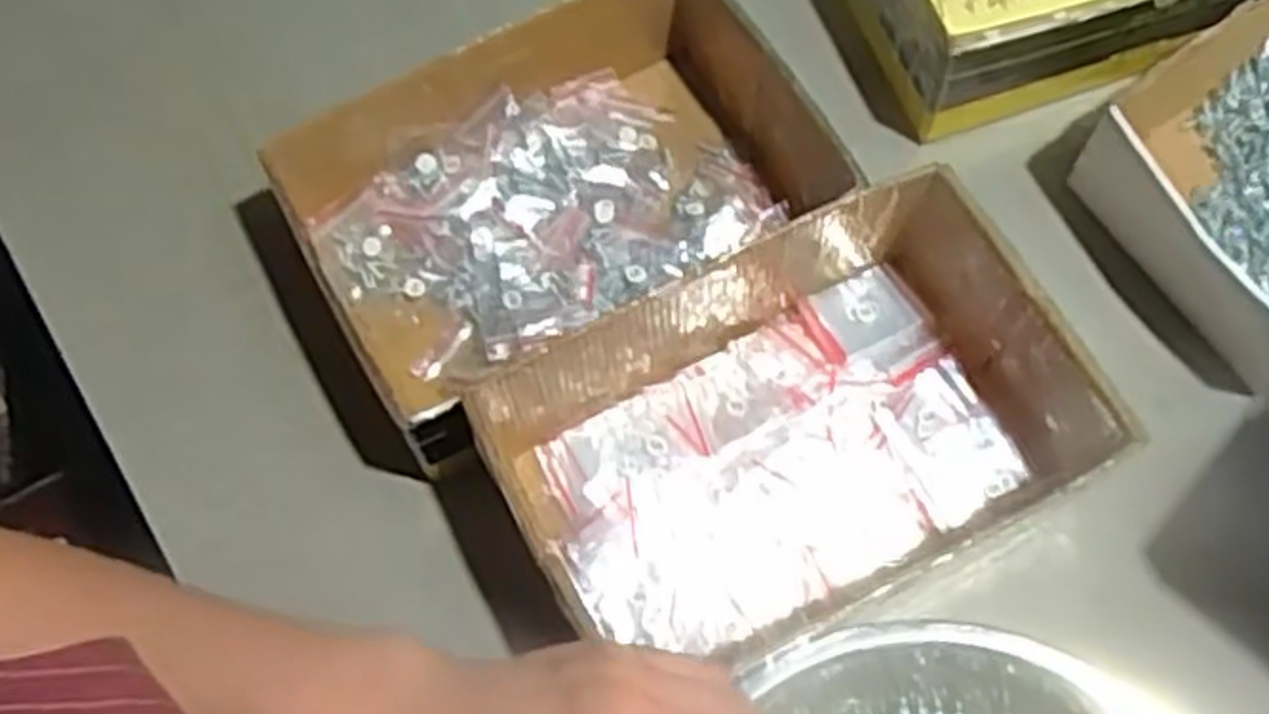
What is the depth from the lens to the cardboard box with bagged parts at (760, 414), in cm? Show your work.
Edge pixels: (538, 568), (1042, 294)
True size across the line of sight ≈ 26.9 cm
Apparent size = √((1042 − 538)² + (568 − 294)²) = 574 px
Focal length ≈ 1130 px
Distance = focal length × true size ÷ apparent size = 1130 × 26.9 ÷ 574 = 53.0 cm
